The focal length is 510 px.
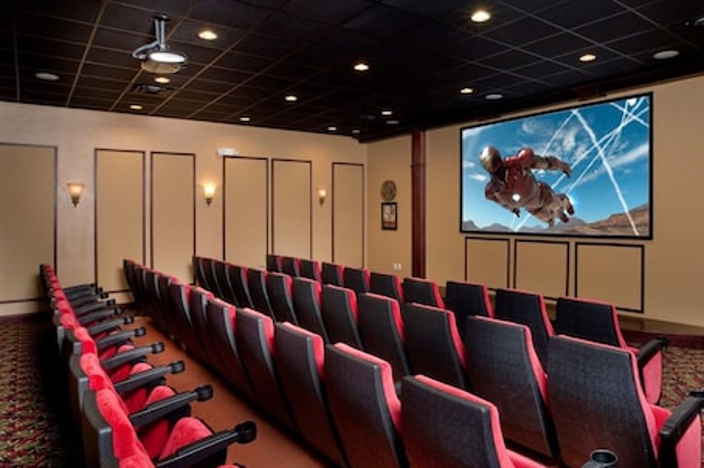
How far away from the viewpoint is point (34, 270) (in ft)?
26.1

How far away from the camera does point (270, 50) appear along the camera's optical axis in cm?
544

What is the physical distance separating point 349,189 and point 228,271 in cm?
501

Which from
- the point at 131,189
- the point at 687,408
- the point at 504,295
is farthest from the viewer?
the point at 131,189

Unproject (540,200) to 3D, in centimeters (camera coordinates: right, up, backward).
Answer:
(290, 52, -780)

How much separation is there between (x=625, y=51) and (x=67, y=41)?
5904 millimetres

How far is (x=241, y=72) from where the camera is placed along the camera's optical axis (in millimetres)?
6251

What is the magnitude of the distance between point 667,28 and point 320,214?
7.14 metres

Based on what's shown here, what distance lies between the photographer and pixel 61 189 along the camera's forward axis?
8167 millimetres

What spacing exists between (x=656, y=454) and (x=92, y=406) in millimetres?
2358

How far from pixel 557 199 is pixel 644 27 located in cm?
313

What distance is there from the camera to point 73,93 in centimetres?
732

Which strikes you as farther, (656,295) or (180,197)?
(180,197)

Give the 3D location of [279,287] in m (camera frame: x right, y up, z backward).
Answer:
(-0.73, -0.54, -5.24)

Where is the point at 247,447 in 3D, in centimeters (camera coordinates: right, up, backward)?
(-66, -135, -329)

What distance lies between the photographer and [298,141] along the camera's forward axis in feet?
34.3

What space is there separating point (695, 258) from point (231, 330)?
560cm

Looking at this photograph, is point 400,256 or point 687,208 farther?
point 400,256

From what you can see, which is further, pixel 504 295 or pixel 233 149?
pixel 233 149

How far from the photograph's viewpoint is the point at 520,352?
281 centimetres

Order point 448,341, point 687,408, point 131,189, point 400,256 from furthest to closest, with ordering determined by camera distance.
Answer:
1. point 400,256
2. point 131,189
3. point 448,341
4. point 687,408

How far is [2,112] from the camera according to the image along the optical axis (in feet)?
25.2

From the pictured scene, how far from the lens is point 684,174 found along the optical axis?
6.17 metres
